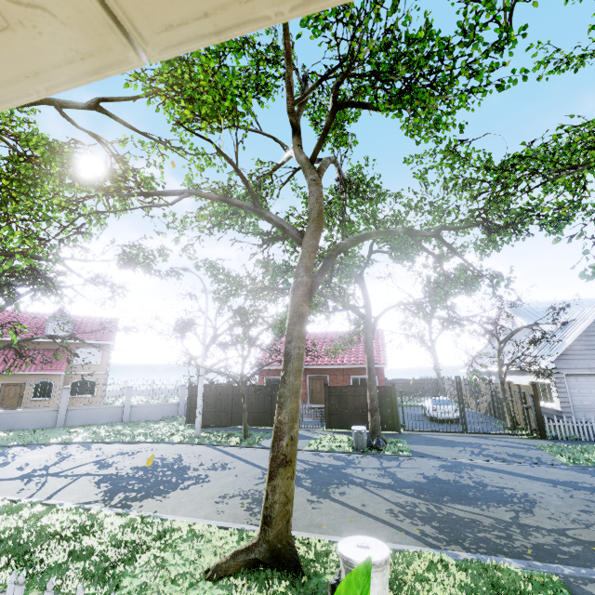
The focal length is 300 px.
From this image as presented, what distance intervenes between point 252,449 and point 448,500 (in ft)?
27.6

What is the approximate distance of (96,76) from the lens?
0.57 metres

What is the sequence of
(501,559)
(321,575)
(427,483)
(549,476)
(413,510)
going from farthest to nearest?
(549,476) → (427,483) → (413,510) → (501,559) → (321,575)

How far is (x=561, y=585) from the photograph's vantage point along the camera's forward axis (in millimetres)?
4699

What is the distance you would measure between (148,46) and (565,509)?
11104 millimetres

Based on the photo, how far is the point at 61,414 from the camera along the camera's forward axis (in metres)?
19.3

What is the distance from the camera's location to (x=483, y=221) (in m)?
9.79

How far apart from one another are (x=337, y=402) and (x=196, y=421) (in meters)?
7.75

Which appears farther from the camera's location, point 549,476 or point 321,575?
point 549,476

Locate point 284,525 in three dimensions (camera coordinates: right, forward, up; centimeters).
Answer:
(-24, 519, -398)

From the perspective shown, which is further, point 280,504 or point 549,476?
point 549,476

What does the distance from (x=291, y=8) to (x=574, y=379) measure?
880 inches

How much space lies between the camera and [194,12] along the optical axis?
1.55 feet

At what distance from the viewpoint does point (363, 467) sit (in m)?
10.7

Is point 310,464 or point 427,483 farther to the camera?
point 310,464

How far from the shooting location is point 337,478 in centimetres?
957

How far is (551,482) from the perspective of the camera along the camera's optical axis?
9.04 m

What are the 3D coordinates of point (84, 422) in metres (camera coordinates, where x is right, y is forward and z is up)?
(-14.24, 19.86, -8.35)

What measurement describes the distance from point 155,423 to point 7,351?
55.9ft

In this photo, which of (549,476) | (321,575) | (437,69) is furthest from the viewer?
(549,476)

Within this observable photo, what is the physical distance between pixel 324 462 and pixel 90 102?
1414 centimetres

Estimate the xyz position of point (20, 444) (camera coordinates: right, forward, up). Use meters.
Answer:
(-13.52, 14.54, -7.20)

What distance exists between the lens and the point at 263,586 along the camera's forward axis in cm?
450
